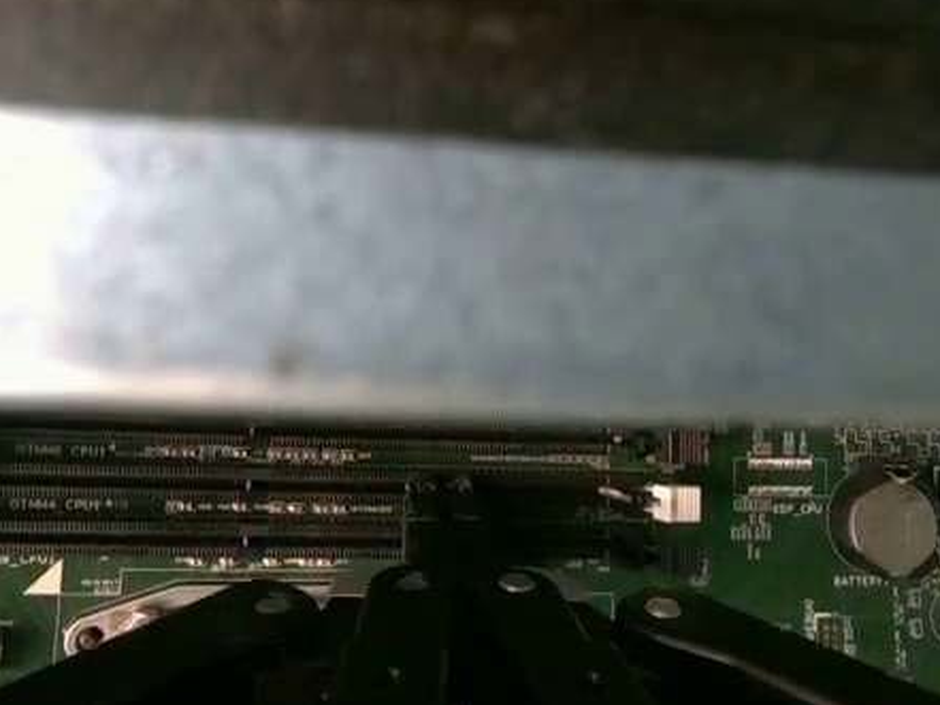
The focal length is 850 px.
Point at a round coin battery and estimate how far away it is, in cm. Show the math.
Location: (894, 522)
Edges: (861, 494), (928, 561)
Span in the image = √((928 - 861)² + (561 - 494)²) = 95 px
Physical span ≈ 2.1 cm
Depth = focal length · physical span / span in the image = 850 · 2.1 / 95 = 18.8 cm
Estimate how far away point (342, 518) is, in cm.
16.4
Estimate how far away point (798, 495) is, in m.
0.180
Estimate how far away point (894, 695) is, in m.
0.082
